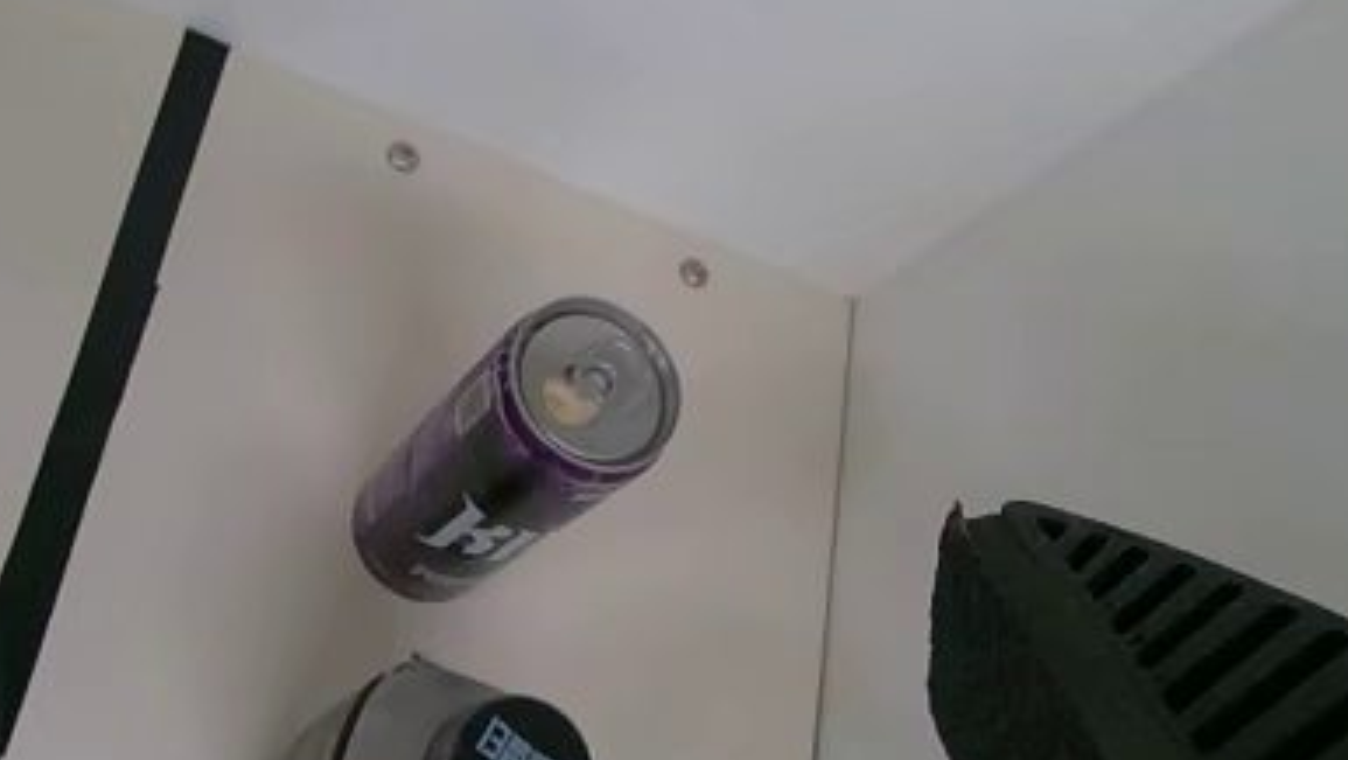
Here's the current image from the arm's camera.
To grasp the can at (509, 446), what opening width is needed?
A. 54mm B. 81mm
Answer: A
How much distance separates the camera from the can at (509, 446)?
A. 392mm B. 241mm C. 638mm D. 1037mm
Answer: A
